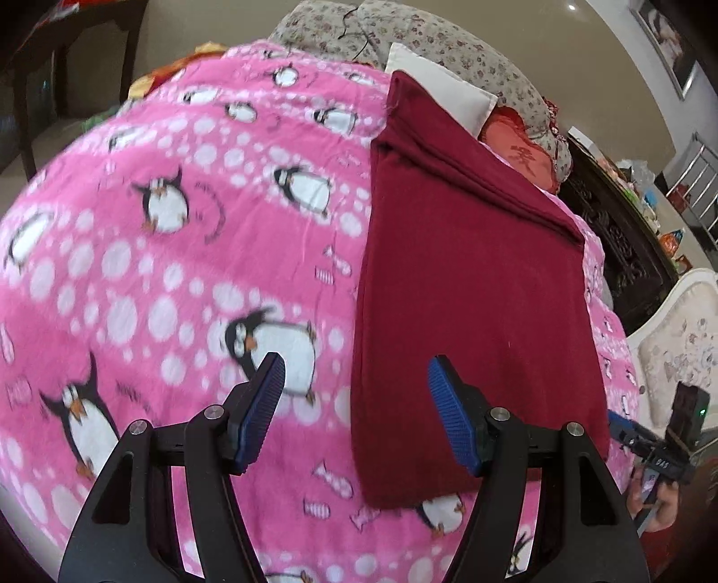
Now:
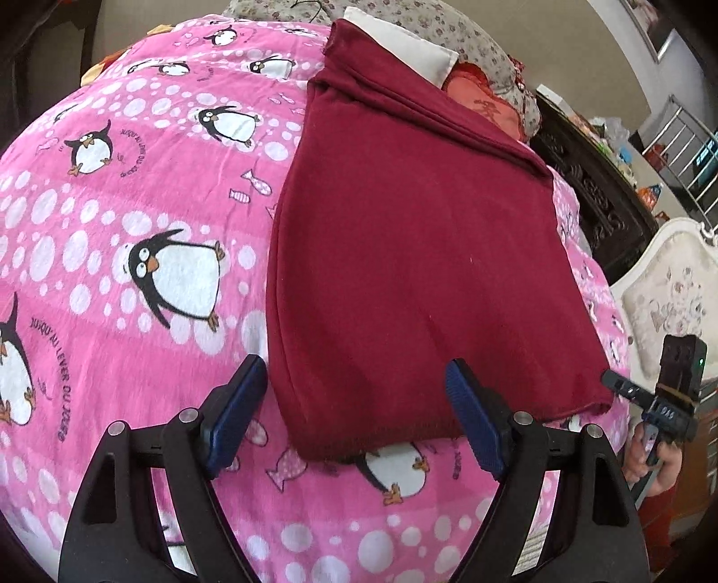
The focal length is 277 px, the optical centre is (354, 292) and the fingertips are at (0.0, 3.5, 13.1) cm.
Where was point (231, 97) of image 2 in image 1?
[302, 154]
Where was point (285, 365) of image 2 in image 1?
[366, 432]
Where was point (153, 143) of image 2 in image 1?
[233, 205]
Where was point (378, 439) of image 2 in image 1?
[429, 489]
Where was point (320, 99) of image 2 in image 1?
[384, 164]
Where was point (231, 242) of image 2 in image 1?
[322, 325]
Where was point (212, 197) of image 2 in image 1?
[299, 275]
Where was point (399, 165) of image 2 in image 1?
[456, 241]
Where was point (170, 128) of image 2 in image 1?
[247, 188]
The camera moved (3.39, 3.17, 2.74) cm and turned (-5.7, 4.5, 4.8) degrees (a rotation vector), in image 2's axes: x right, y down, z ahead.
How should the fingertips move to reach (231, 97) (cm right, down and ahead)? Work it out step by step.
In image 1: (302, 154)
Lens distortion: too large to triangulate
Depth ≈ 18.3 cm
Right of the camera ≈ -11.1 cm
Down from the camera ≈ -17.5 cm
Offset = (right, down, depth) - fingertips = (-11.1, -17.5, 18.3) - (0.0, 3.5, 13.1) = (-11.1, -21.0, 5.2) cm
Between the fingers? no
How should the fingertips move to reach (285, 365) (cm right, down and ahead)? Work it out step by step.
In image 1: (366, 432)
Lens distortion: too large to triangulate
Depth ≈ 11.2 cm
Right of the camera ≈ -3.0 cm
Down from the camera ≈ 3.1 cm
Offset = (right, down, depth) - fingertips = (-3.0, 3.1, 11.2) - (0.0, 3.5, 13.1) = (-3.0, -0.4, -1.9) cm
Between the fingers? maybe
